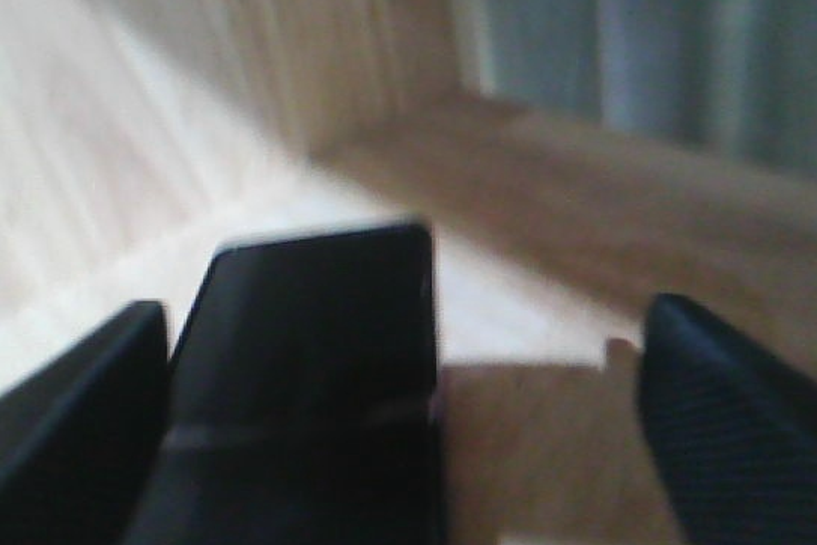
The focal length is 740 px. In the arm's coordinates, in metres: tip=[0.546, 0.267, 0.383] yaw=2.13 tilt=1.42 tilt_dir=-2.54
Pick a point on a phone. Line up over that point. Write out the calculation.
Phone: pixel (301, 386)
Going straight down, the gripper lands at: (453, 518)
Error right in the picture ≈ -0.038 m
Error up in the picture ≈ 0.049 m
Picture right, in the arm's axes = (cos(yaw), sin(yaw)) = (cos(2.13), sin(2.13)) = (-0.531, 0.848)
Picture up, in the arm's axes = (-sin(yaw), cos(yaw)) = (-0.848, -0.531)
Move = error right × picture right + error up × picture up = -0.038 × (-0.531, 0.848) + 0.049 × (-0.848, -0.531) = (-0.021, -0.058) m
Target = tip + move = (0.546, 0.267) + (-0.021, -0.058) = (0.525, 0.209) m
Length of the move = √((-0.021)² + (-0.058)²) = 0.062 m
Lined up already (within 0.02 m)? 0.062 ≥ 0.02, so no
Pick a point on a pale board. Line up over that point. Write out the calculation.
Pale board: pixel (48, 173)
Going straight down, the gripper lands at: (453, 518)
Error right in the picture ≈ -0.118 m
Error up in the picture ≈ 0.115 m
Picture right, in the arm's axes = (cos(yaw), sin(yaw)) = (cos(2.13), sin(2.13)) = (-0.531, 0.848)
Picture up, in the arm's axes = (-sin(yaw), cos(yaw)) = (-0.848, -0.531)
Move = error right × picture right + error up × picture up = -0.118 × (-0.531, 0.848) + 0.115 × (-0.848, -0.531) = (-0.035, -0.161) m
Target = tip + move = (0.546, 0.267) + (-0.035, -0.161) = (0.511, 0.106) m
Length of the move = √((-0.035)² + (-0.161)²) = 0.165 m
Lined up already (within 0.02 m)? 0.165 ≥ 0.02, so no
